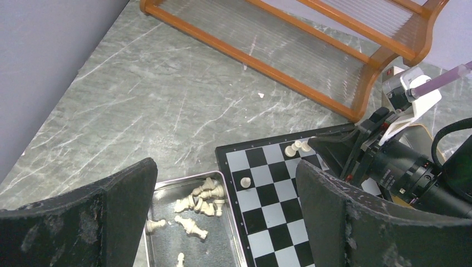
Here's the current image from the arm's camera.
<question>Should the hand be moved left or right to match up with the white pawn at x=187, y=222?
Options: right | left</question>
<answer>left</answer>
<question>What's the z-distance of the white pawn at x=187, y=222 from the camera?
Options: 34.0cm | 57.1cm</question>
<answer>34.0cm</answer>
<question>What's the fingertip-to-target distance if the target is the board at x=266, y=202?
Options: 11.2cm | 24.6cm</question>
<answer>24.6cm</answer>
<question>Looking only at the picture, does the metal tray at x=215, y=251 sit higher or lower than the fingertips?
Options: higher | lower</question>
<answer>lower</answer>
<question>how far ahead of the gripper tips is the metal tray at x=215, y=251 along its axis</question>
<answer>0.6cm</answer>
